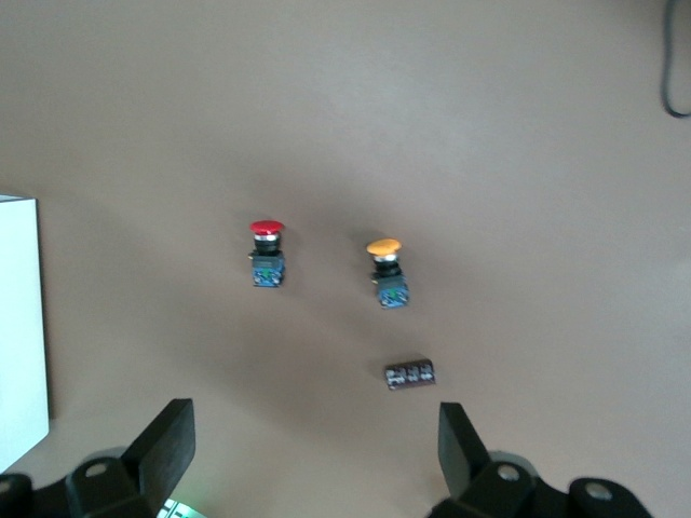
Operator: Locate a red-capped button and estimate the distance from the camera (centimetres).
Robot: 267,254, 50.4 cm
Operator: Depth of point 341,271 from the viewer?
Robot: about 52.8 cm
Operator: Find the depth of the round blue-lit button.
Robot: no round blue-lit button in view
